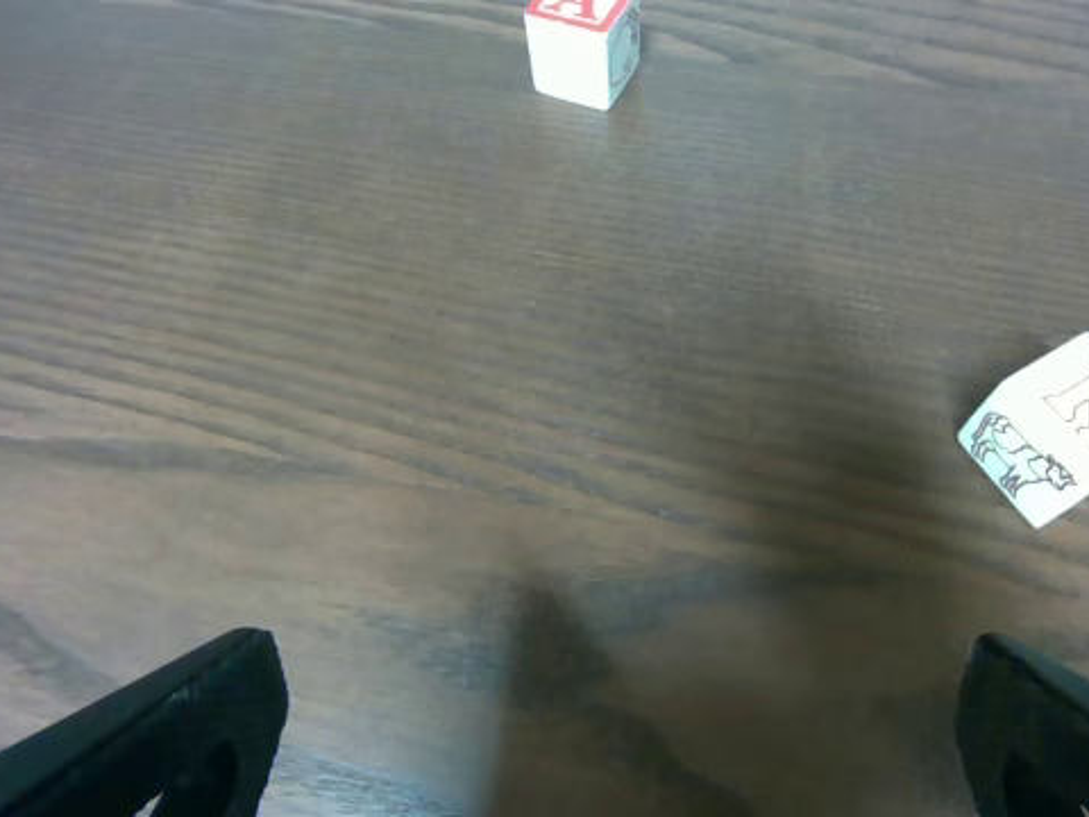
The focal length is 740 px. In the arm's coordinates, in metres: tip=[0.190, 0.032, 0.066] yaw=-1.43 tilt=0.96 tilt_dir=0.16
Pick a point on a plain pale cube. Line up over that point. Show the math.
Plain pale cube: at (570, 80)
Going straight down, the gripper lands at: (615, 732)
Error right in the image ≈ -0.017 m
Error up in the image ≈ 0.206 m
Image right, in the arm's axes = (cos(yaw), sin(yaw)) = (cos(-1.43), sin(-1.43)) = (0.140, -0.990)
Image up, in the arm's axes = (-sin(yaw), cos(yaw)) = (0.990, 0.140)
Move = error right * image right + error up * image up = -0.017 * (0.140, -0.990) + 0.206 * (0.990, 0.140) = (0.202, 0.046) m
Target = tip + move = (0.190, 0.032) + (0.202, 0.046) = (0.392, 0.078) m
Length of the move = sqrt(0.202^2 + 0.046^2) = 0.207 m
Lined up before the move (within 0.02 m)? 0.207 >= 0.02, so no
